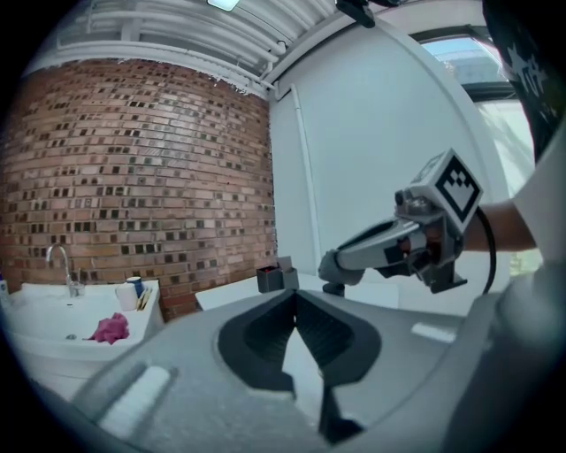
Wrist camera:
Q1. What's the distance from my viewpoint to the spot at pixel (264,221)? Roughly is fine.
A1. 99 cm

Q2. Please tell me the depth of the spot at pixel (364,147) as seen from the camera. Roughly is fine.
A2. 57 cm

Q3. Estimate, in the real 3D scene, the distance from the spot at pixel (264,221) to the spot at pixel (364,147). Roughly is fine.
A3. 80 cm

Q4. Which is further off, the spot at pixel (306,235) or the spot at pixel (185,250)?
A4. The spot at pixel (306,235)

